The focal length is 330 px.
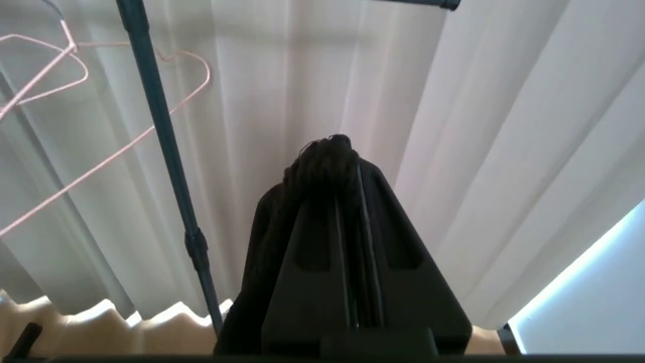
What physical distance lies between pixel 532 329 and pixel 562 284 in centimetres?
23.2

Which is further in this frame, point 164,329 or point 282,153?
point 164,329

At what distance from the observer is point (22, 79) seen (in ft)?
2.00

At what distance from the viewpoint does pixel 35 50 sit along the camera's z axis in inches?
22.95

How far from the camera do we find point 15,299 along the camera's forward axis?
1.21 meters

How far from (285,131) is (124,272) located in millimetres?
723

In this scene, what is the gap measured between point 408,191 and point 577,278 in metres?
0.65

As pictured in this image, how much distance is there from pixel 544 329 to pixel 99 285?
1.58 m

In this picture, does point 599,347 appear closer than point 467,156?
No

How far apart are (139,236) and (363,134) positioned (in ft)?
2.38

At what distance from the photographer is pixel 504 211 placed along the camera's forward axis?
0.87m

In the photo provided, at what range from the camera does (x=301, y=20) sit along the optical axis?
1.841ft

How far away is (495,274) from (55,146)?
127.5cm

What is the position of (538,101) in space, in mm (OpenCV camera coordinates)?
(431, -159, 642)

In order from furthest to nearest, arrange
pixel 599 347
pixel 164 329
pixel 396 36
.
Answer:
pixel 164 329 > pixel 599 347 > pixel 396 36

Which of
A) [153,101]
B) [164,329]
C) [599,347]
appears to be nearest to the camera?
[153,101]

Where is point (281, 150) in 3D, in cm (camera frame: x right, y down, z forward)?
(-9.2, -7.3, 77.3)

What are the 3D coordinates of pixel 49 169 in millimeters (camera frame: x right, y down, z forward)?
(-626, -27, 746)

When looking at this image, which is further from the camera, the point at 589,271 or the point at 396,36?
the point at 589,271

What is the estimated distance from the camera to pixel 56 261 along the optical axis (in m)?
1.03

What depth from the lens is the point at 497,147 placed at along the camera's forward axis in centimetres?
72.6

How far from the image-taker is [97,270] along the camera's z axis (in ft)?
3.34

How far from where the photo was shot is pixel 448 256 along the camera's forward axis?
1021mm
